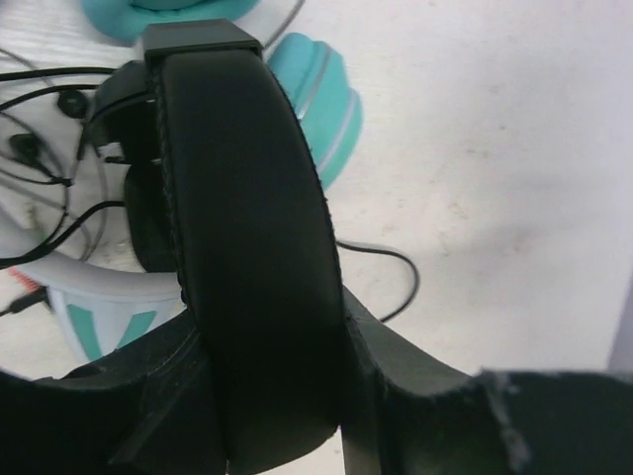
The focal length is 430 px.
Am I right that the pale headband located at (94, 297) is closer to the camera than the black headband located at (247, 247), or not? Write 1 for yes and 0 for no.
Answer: 0
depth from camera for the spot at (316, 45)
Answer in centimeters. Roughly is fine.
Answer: 24 centimeters
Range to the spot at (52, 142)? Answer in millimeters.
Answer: 224 millimeters
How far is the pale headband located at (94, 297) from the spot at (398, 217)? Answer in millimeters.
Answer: 235 millimeters
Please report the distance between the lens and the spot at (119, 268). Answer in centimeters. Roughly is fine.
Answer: 26 centimeters
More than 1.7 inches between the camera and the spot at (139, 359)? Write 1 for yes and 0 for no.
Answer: 1
